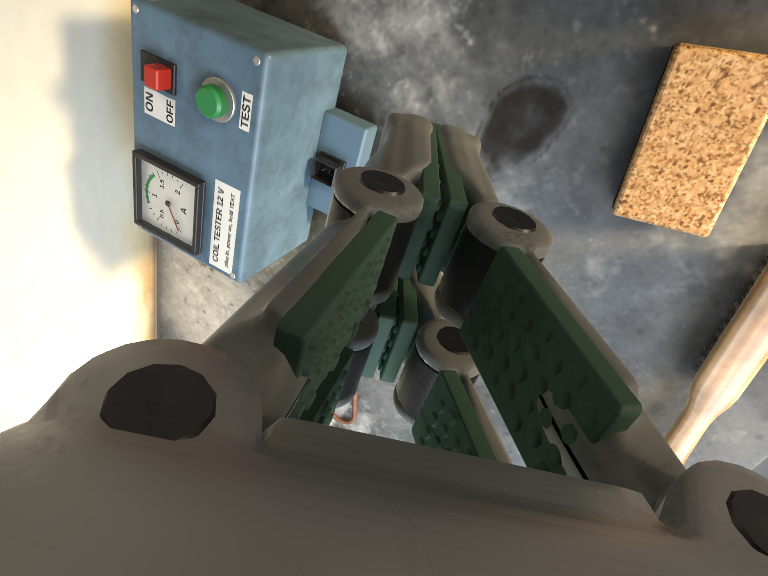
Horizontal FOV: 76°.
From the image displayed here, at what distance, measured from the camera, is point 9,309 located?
0.474 metres

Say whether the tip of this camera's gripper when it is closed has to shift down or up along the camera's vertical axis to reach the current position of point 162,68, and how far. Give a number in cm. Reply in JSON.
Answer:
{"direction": "up", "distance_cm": 13.8}

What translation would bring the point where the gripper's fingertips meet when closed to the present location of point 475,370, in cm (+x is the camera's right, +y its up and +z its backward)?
(1.3, -3.1, 2.8)

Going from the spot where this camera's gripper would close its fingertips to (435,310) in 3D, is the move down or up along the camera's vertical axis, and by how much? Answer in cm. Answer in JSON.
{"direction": "down", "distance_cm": 2.0}

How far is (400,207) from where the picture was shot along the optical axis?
8.0 cm

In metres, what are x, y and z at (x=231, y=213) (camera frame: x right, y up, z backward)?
(-0.120, 0.059, -0.385)

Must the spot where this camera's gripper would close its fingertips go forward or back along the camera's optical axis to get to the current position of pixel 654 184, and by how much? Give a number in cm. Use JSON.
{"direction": "forward", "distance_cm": 19.8}

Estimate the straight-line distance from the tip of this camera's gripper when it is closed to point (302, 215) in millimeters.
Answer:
349

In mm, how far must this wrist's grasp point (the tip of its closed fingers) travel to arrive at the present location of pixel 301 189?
327

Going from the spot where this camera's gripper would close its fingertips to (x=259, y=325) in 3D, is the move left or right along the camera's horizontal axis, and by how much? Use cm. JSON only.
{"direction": "left", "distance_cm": 2.0}

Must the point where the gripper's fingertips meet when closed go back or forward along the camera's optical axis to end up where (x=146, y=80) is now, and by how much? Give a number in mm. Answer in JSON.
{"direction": "forward", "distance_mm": 214}

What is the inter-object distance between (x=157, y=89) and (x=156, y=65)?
1.6 cm

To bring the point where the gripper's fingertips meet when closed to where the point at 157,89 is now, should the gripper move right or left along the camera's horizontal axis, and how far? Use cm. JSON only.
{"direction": "left", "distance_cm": 16.5}

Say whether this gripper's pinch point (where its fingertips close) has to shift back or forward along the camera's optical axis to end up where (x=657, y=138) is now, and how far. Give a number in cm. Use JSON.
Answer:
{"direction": "forward", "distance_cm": 18.6}

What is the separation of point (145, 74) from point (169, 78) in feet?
0.050

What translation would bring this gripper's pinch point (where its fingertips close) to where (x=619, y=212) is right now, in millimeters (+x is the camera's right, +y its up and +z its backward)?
(159, 39, -215)

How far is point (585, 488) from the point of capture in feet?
0.159

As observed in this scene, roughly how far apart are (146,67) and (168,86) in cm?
1.8

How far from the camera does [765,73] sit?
0.912ft

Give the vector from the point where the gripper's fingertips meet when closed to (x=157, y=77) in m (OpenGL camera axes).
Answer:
(-0.162, 0.131, -0.210)
